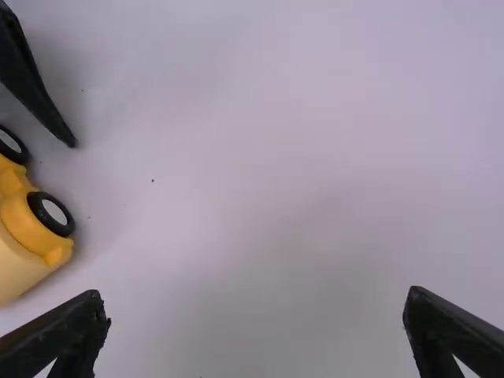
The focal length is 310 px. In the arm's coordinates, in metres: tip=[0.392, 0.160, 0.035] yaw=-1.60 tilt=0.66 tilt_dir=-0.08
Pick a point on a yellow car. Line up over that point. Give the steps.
Yellow car: at (37, 224)
Spot straight below the gripper: (250, 285)
Gap right in the picture ≈ -0.101 m
Gap up in the picture ≈ 0.030 m
Picture right, in the arm's axes = (cos(yaw), sin(yaw)) = (cos(-1.60), sin(-1.60)) = (-0.029, -1.000)
Picture up, in the arm's axes = (-sin(yaw), cos(yaw)) = (1.000, -0.029)
Move = gap right * picture right + gap up * picture up = -0.101 * (-0.029, -1.000) + 0.030 * (1.000, -0.029) = (0.033, 0.100) m
Goal = tip + move = (0.392, 0.160) + (0.033, 0.100) = (0.425, 0.260) m
Distance to move = sqrt(0.033^2 + 0.100^2) = 0.105 m
Lined up before moving (within 0.02 m)? 0.105 >= 0.02, so no
